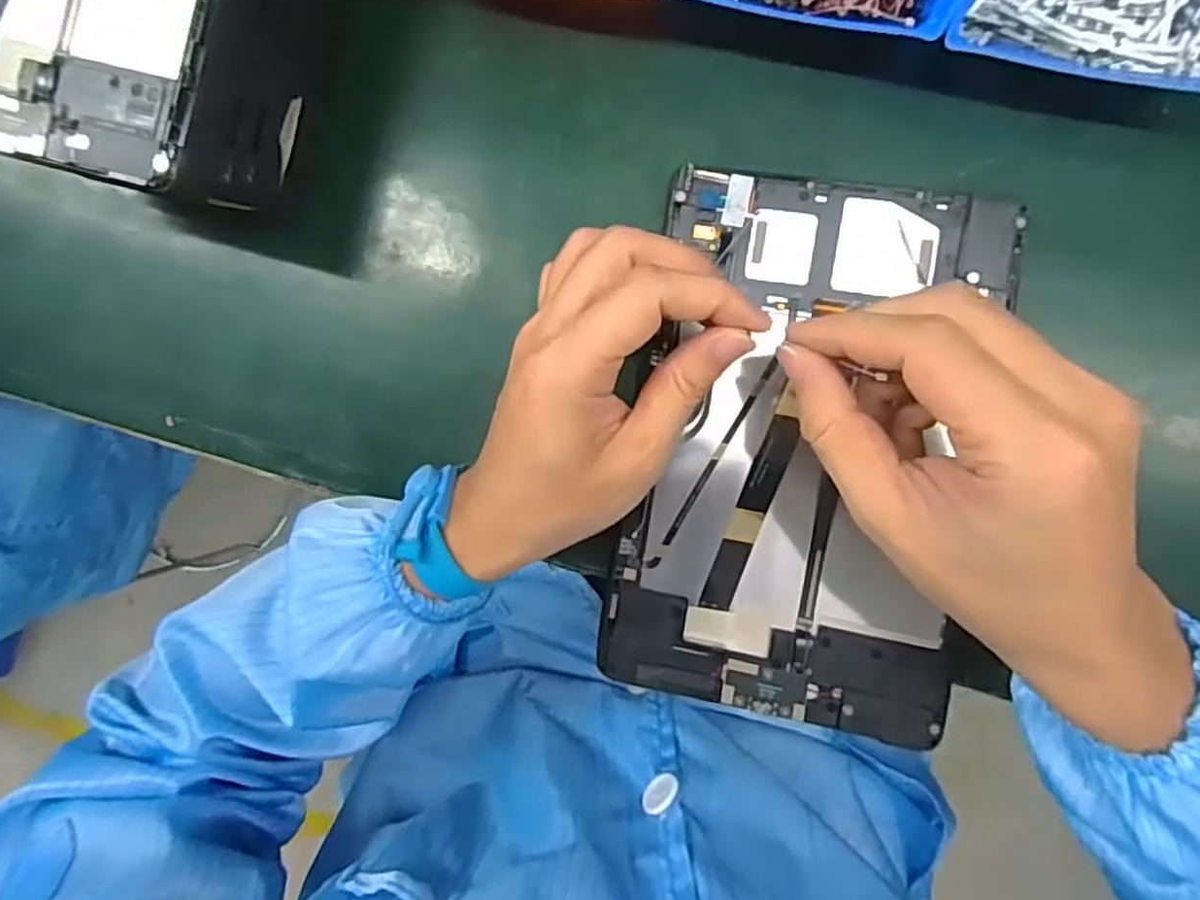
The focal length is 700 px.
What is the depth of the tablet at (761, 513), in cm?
31.5
